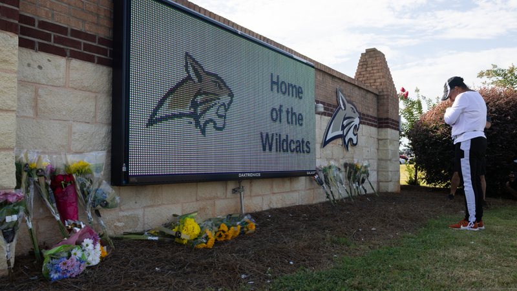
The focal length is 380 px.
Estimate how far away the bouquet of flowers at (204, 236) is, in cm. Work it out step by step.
Endpoints: (190, 241), (215, 241)
Real size: about 23.4 cm
Apparent size = 215 - 190 = 25 px
Depth = focal length * real size / apparent size = 380 * 23.4 / 25 = 355.7 cm
